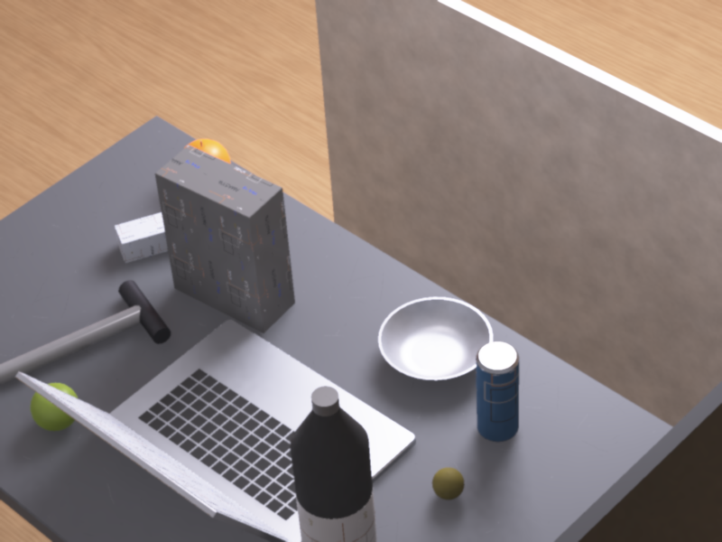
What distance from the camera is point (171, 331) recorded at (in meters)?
2.563

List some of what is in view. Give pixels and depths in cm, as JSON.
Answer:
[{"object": "box", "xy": [226, 238], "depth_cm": 246.4}, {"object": "laptop", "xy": [228, 428], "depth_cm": 241.5}]

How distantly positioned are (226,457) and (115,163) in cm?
62.2

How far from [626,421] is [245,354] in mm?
508

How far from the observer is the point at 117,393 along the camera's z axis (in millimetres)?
2487

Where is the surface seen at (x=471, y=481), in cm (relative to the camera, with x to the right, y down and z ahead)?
(13.7, 26.1, 234.8)

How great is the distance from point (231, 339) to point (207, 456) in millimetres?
205

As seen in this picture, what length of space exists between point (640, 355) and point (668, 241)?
0.269 metres

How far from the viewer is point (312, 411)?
6.738 ft

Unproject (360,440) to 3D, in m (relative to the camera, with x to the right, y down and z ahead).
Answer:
(0.000, 0.186, 2.080)

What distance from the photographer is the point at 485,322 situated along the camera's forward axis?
8.196ft

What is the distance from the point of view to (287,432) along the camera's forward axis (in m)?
2.406

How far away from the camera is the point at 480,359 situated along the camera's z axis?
231.2 centimetres

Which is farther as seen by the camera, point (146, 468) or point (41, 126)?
point (41, 126)

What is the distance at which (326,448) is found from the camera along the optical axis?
81.05 inches

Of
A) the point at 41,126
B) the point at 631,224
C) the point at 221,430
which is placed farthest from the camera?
the point at 41,126

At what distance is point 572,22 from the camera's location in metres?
4.216

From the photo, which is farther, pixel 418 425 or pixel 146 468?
pixel 418 425
